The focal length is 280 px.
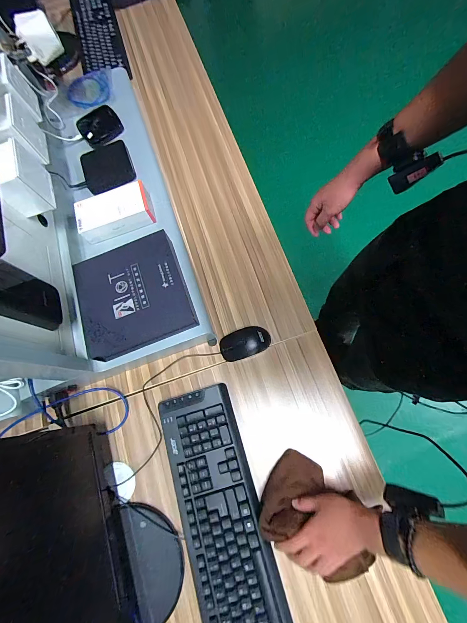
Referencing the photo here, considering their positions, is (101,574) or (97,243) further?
(97,243)

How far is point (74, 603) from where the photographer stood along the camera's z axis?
1.466 feet

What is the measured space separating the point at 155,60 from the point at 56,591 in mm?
1467

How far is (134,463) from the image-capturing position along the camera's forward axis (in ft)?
1.80

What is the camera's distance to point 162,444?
1.790ft

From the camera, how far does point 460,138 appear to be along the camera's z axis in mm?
381

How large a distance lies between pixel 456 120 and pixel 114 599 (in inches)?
34.79

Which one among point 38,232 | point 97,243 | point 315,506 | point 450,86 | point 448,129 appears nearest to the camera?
point 450,86

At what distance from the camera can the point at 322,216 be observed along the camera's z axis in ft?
1.73

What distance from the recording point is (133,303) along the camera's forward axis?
20.57 inches

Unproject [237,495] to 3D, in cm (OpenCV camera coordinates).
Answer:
(0.8, 32.8, 49.5)

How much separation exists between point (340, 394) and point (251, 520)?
10.99 inches

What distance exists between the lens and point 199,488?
50.4 centimetres

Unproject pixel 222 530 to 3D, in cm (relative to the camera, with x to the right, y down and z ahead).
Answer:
(-1.9, 37.9, 48.1)

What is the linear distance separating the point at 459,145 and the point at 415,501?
19.74 inches

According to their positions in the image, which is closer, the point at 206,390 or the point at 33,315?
the point at 33,315

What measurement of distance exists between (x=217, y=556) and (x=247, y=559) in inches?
2.07

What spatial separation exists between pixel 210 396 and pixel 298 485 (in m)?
0.22

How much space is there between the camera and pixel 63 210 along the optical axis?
0.64 m

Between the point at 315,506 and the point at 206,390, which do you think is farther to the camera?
the point at 206,390

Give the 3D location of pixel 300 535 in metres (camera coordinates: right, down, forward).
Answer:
(0.108, 0.357, 0.444)

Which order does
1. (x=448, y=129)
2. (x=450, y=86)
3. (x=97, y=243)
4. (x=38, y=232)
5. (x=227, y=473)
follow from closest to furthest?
(x=450, y=86)
(x=448, y=129)
(x=227, y=473)
(x=38, y=232)
(x=97, y=243)

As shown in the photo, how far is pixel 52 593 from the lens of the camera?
446 mm
